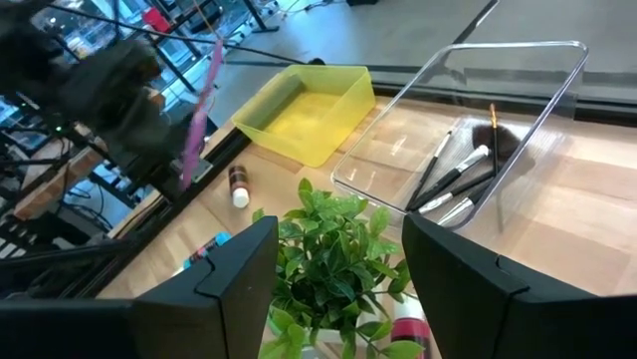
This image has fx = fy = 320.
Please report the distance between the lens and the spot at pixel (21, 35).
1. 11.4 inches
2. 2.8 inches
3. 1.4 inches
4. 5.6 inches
1. 11.4 inches
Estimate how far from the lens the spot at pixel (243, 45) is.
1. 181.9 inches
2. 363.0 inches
1. 181.9 inches
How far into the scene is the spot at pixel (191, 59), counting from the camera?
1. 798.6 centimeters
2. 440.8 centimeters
2. 440.8 centimeters
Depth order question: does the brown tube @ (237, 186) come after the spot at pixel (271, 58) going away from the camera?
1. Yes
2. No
2. No
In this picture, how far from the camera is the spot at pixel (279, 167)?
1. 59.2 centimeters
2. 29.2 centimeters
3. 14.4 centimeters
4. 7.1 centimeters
1. 59.2 centimeters
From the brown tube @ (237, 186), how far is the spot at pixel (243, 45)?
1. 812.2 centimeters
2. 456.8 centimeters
2. 456.8 centimeters
